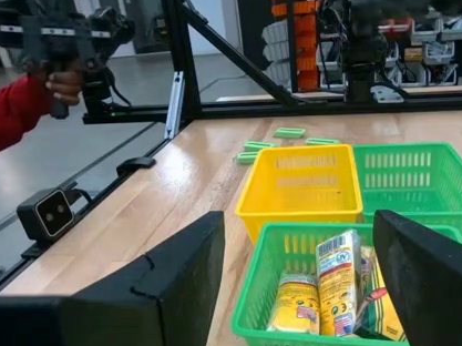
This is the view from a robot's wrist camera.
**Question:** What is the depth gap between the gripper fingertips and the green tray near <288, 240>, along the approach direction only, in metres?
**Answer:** 0.170 metres

